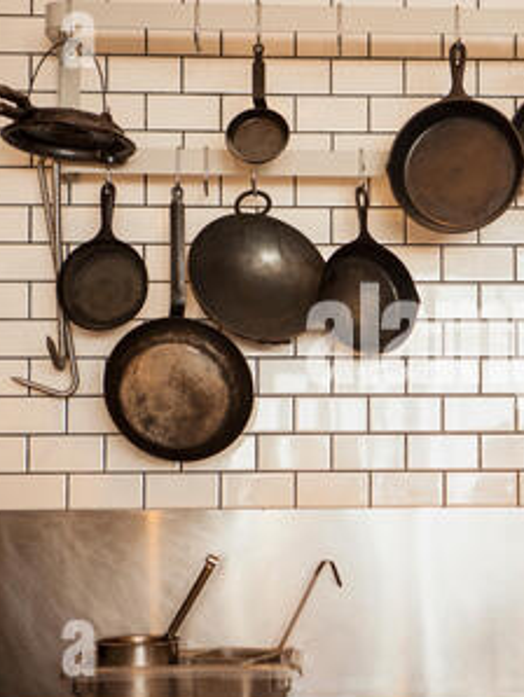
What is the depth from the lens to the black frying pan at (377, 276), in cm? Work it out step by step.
Edge pixels: (364, 185), (382, 352)
Actual size across the view ≈ 39.1 cm
Apparent size = √((382 - 364)² + (352 - 185)²) = 168 px
Focal length ≈ 1180 px
Distance from the camera = focal length · actual size / apparent size = 1180 · 39.1 / 168 = 274.6 cm
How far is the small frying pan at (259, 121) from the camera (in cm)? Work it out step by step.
Edge pixels: (262, 44), (227, 149)
Actual size across the view ≈ 25.4 cm
Apparent size = √((262 - 227)² + (149 - 44)²) = 111 px
Distance from the camera = focal length · actual size / apparent size = 1180 · 25.4 / 111 = 270.0 cm
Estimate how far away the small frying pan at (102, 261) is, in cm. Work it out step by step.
Edge pixels: (115, 189), (58, 301)
Actual size across the view ≈ 28.9 cm
Apparent size = √((115 - 58)² + (301 - 189)²) = 126 px
Distance from the camera = focal length · actual size / apparent size = 1180 · 28.9 / 126 = 270.7 cm
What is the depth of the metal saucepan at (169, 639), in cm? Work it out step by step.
Edge pixels: (95, 660), (218, 565)
Actual size across the view ≈ 33.5 cm
Apparent size = √((218 - 95)² + (660 - 565)²) = 155 px
Distance from the camera = focal length · actual size / apparent size = 1180 · 33.5 / 155 = 255.0 cm
